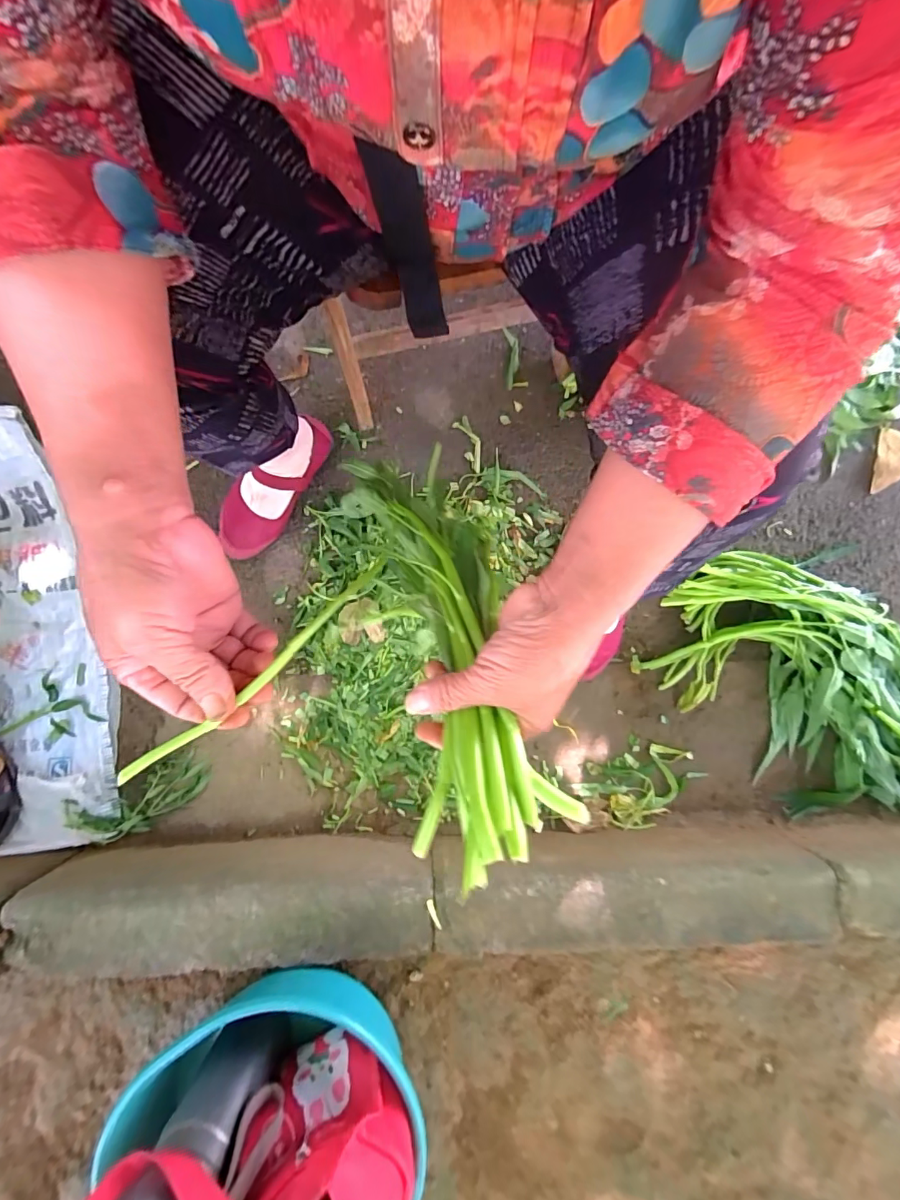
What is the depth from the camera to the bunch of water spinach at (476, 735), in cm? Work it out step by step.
Opposite edges: (365, 463), (518, 863)
True size parallel to the image plane ≈ 32.6 cm
Size in pixels = √((518 - 365)² + (863 - 463)²) = 428 px
Focal length ≈ 460 px
Depth = focal length · true size / size in pixels = 460 · 32.6 / 428 = 35.0 cm
